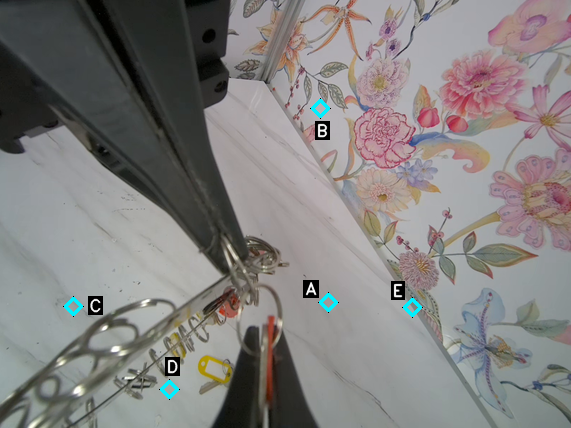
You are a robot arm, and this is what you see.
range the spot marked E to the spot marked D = 521mm
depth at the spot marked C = 289mm
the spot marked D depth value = 302mm
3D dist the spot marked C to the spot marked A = 410mm
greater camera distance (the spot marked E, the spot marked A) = the spot marked E
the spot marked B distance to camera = 724mm
